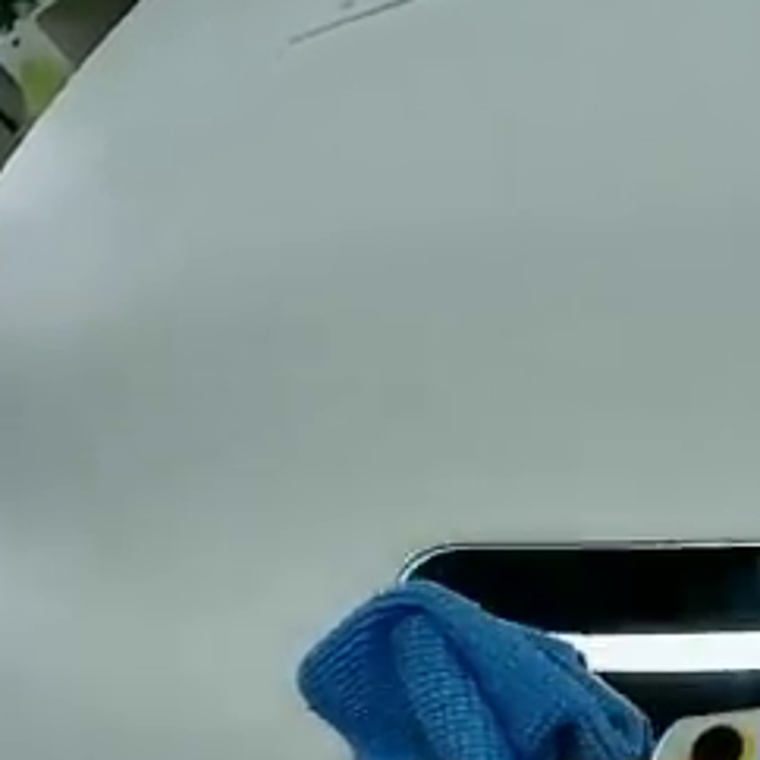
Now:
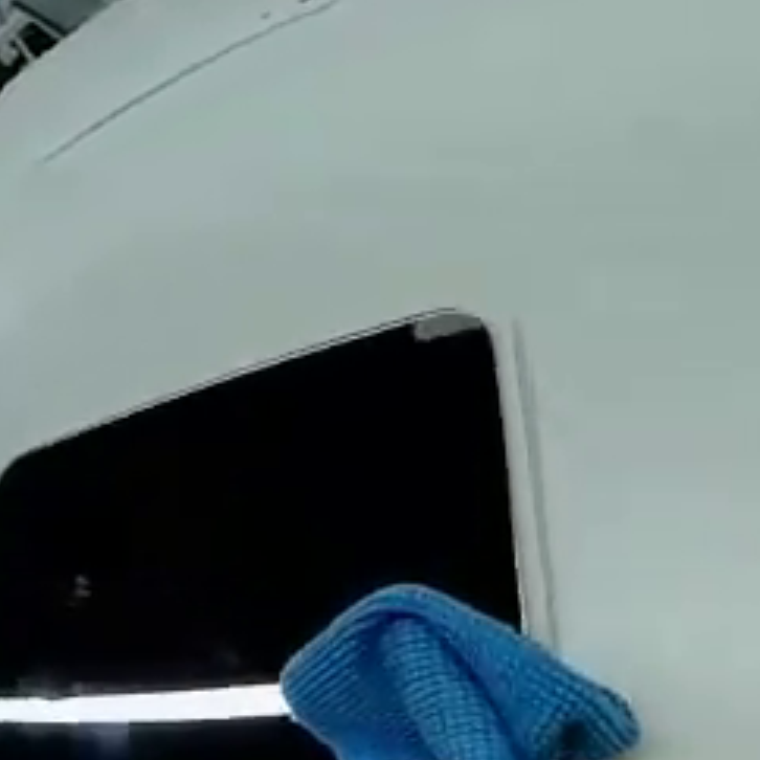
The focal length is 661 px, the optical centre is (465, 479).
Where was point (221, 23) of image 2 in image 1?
out of view
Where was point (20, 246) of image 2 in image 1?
[334, 147]
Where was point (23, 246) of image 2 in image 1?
[343, 148]
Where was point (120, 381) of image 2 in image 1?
[747, 478]
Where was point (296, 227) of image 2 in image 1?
out of view
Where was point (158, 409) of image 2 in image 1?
out of view
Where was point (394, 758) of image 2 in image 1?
on the gripper
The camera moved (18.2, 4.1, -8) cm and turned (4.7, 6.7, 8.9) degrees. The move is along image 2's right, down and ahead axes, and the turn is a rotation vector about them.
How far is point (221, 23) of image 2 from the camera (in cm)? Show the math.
Same point in image 1: out of view, so can't triangulate
Estimated depth ≈ 40.2 cm
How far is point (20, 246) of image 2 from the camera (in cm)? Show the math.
Same point in image 1: (334, 147)
Lens distortion: too large to triangulate
Estimated depth ≈ 33.9 cm
